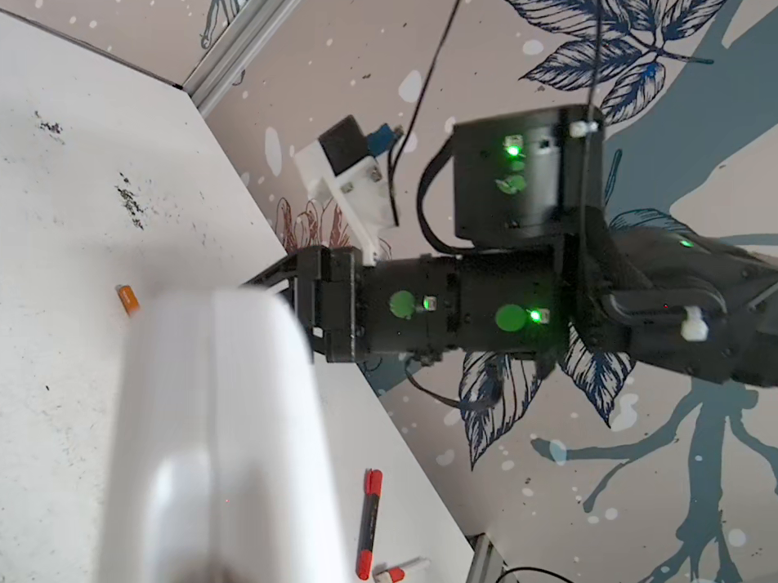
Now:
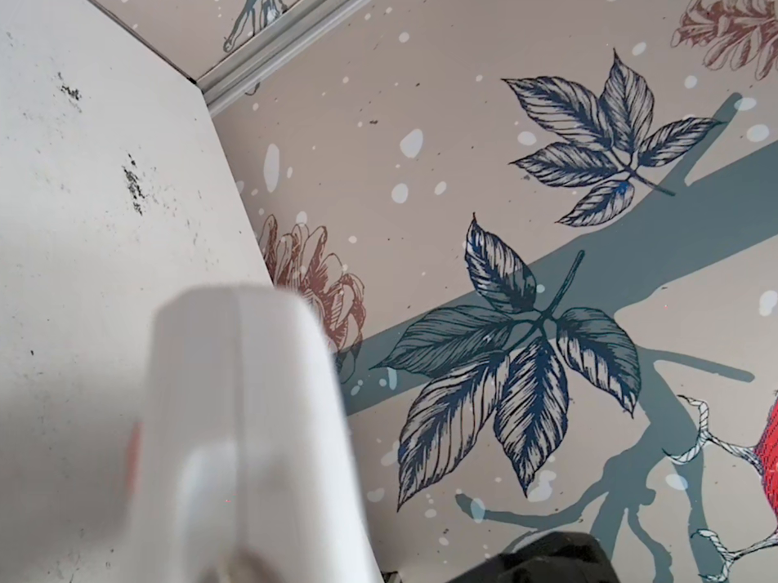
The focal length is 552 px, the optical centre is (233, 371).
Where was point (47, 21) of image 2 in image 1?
[17, 65]
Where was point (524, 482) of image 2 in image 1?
[603, 411]
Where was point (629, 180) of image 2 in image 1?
[657, 60]
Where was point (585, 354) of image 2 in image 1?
hidden
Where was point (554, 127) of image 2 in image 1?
[561, 27]
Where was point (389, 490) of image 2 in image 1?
[459, 450]
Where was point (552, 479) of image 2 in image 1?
[634, 403]
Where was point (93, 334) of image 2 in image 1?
[109, 357]
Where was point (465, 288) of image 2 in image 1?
hidden
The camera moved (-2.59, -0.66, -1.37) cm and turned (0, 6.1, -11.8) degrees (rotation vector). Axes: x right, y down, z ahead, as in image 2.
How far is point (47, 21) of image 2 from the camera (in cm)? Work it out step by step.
Same point in image 1: (17, 65)
Lens distortion: small, but non-square pixels can throw off triangulation
Estimated depth: about 50.5 cm
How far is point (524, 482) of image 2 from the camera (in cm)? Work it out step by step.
Same point in image 1: (603, 411)
Lens distortion: small
Corrected for the turn = (603, 411) rotated by (0, -6.1, 11.8) degrees = (509, 473)
Shift in x = 509 - 524 = -15 px
Pixels from centre = 509 - 233 = 276 px
Depth = (focal length * move right - pixels from centre * move ahead) / shift = (552 * (-2.59) - 276 * (-1.37)) / (-15) = (-1429.68 - (-378.12)) / (-15) = -1051.56 / (-15) = 70.1 cm
